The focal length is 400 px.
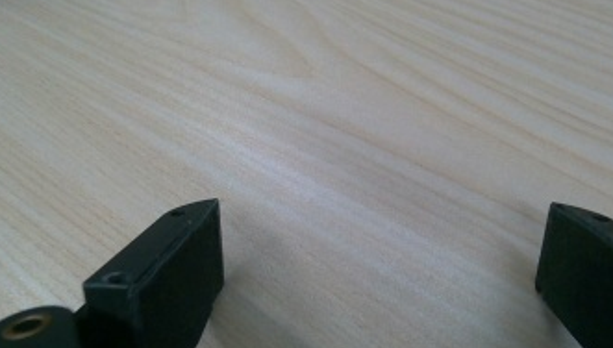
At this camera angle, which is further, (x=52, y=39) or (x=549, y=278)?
(x=52, y=39)

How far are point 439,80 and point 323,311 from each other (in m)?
0.086

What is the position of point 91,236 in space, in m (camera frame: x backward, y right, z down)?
(-0.113, -0.058, 0.017)

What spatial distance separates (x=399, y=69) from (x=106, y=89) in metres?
0.099

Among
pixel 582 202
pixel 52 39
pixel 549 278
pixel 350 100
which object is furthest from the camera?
pixel 52 39

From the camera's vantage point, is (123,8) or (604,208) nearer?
(604,208)

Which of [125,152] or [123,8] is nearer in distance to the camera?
[125,152]

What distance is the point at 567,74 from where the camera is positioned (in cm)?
13.2

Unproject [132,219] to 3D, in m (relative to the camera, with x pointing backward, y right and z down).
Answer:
(-0.115, -0.048, 0.013)

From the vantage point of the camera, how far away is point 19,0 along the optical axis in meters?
0.170

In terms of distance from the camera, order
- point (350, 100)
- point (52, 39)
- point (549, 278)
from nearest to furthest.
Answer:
point (549, 278) → point (350, 100) → point (52, 39)

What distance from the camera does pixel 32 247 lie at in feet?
0.368

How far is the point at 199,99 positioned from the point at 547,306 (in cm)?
11.9

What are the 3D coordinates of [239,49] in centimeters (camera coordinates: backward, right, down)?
(-14.8, -2.3, -4.4)

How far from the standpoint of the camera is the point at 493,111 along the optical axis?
12.6 cm

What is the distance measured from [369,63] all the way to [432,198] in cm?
5.5

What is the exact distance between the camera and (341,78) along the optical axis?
13.7 cm

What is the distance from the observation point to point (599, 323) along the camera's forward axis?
0.214 feet

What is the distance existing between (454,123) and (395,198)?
0.112 feet

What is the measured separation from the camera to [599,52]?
0.447 feet

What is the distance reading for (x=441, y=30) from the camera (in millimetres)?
147

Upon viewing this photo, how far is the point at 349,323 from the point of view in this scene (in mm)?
96

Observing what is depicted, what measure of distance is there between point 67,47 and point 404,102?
122 mm
